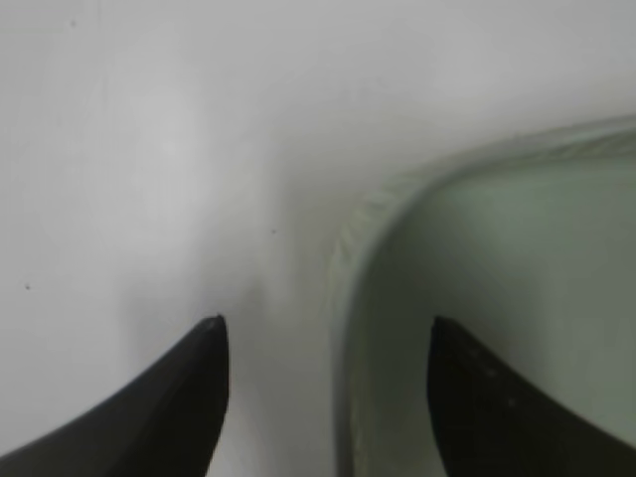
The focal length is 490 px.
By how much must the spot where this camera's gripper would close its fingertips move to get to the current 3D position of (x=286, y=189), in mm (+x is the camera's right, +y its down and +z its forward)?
(-13, -43, 45)

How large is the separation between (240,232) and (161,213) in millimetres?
27

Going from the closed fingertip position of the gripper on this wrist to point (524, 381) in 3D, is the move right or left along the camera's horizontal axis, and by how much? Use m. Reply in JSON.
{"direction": "right", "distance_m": 0.035}

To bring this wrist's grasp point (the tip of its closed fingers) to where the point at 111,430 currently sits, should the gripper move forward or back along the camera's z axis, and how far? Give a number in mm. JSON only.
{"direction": "back", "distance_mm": 48}

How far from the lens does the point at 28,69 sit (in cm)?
15.2

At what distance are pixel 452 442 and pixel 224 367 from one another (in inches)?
2.06

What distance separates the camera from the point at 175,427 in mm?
83

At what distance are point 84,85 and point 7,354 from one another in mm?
94

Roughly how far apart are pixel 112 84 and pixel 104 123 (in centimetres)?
1.2

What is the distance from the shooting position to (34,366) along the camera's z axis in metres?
0.167

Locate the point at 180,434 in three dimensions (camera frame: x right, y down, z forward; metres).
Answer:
(-0.024, 0.037, 0.086)

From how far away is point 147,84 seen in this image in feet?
0.513

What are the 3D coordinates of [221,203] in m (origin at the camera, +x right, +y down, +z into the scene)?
(-0.033, -0.006, 0.165)

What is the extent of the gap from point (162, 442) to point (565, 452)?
0.192 feet

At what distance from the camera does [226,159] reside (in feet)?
0.532

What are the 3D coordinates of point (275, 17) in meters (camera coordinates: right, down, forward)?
(-0.014, -0.065, 0.157)

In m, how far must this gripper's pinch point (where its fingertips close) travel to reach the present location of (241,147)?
0.075

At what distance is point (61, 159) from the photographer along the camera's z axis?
15.7 cm

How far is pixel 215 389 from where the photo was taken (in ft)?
0.348

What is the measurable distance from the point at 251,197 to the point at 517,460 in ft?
0.378

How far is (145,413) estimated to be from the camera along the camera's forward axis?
77 millimetres

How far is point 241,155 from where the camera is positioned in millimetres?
162
